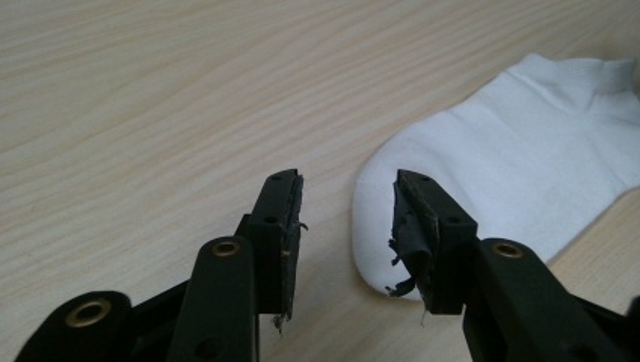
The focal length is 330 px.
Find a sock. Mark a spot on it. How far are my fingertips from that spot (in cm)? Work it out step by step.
Where the fingertips would meet: pixel (348, 202), depth ≈ 11.4 cm
Sock: pixel (530, 151), depth ≈ 16.7 cm
Ahead = object depth − fingertip depth = 16.7 − 11.4 = 5.3 cm
Right of the fingertips ≈ 9.8 cm
Down from the fingertips ≈ -2.3 cm
Total distance = √(ahead² + right² + down²) = √(5.3² + 9.8² + (-2.3)²) = 11.4 cm
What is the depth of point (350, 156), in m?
0.157
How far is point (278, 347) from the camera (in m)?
0.114
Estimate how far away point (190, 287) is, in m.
0.061
